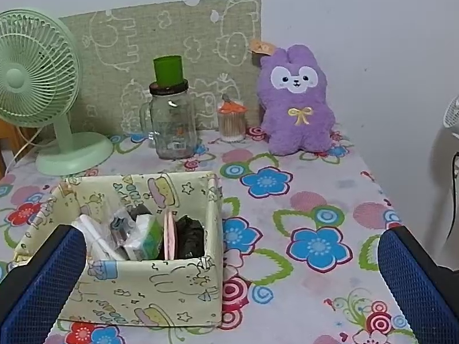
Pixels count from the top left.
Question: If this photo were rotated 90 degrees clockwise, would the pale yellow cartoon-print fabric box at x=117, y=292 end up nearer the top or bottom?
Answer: Top.

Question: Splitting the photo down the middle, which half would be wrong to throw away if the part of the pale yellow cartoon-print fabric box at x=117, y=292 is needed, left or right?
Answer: Left.

